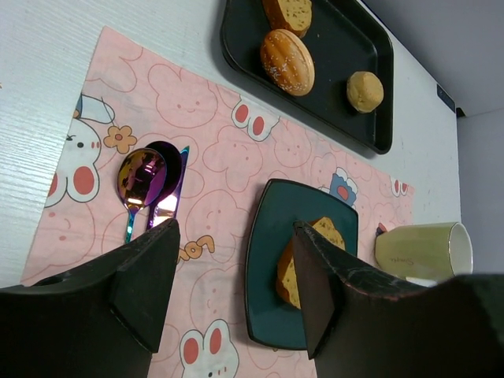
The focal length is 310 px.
axial distance tip to the placemat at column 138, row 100	162 mm.
approach-axis distance from the fingertips to the iridescent spoon at column 142, row 171	87 mm.
TCP to the bread at column 286, row 58 along tool axis	253 mm.
jaw tip to the plate at column 287, row 202 distance	211 mm.
the bread at column 286, row 58 offset left or right of the fingertips	49 mm right.
